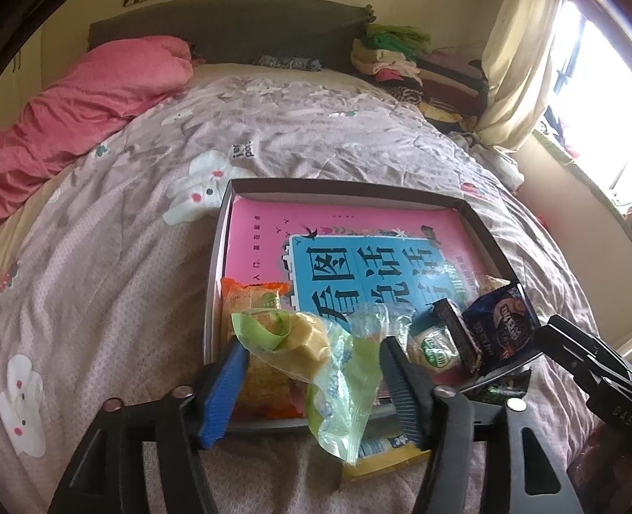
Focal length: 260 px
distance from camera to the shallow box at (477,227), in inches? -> 11.3
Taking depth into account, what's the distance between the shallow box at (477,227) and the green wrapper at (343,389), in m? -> 0.284
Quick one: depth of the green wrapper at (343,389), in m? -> 0.111
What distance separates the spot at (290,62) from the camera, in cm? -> 127.2
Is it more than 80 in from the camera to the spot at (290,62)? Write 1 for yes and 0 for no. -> 0
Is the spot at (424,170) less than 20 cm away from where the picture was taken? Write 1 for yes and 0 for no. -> 0
